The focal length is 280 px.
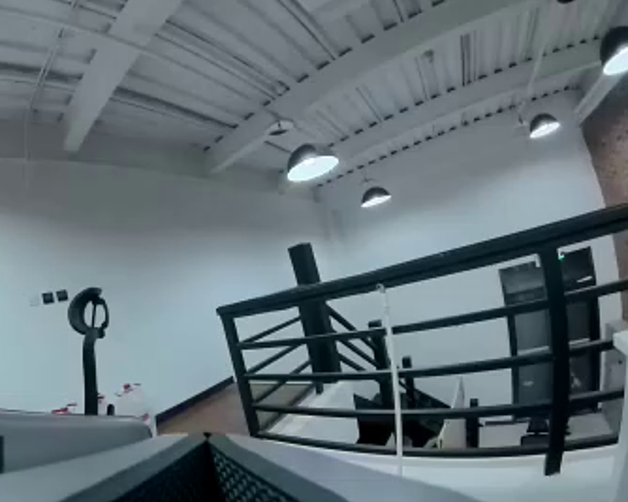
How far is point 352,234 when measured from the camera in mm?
6519

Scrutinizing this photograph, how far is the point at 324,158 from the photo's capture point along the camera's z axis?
2.724 meters

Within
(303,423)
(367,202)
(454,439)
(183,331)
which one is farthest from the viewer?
(367,202)

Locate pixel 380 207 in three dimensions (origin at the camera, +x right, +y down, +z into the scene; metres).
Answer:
(1.408, -0.907, 6.279)

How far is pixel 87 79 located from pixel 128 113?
2.425 ft

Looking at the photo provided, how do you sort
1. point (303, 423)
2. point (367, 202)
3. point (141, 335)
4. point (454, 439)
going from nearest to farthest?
point (303, 423), point (141, 335), point (454, 439), point (367, 202)

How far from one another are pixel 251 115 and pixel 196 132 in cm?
67.5

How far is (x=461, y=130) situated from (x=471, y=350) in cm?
417.1

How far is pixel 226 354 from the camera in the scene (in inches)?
118.30

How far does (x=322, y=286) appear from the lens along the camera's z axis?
1195 mm

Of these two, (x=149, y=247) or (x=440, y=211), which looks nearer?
(x=149, y=247)

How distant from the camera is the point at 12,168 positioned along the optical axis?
1.461 meters

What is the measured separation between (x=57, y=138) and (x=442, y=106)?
4.836 meters

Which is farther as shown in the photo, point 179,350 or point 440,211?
point 440,211

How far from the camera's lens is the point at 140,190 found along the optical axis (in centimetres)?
256.0

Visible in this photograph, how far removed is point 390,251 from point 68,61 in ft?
19.570

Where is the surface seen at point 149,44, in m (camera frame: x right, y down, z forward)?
(-1.120, -1.678, 1.754)

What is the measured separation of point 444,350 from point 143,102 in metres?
6.378

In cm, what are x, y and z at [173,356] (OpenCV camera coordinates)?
(-131.9, 102.2, 239.0)

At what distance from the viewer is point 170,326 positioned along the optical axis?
2.450 metres

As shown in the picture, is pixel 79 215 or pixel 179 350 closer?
pixel 79 215

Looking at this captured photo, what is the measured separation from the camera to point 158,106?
2.392 m

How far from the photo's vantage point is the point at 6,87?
1.246 m
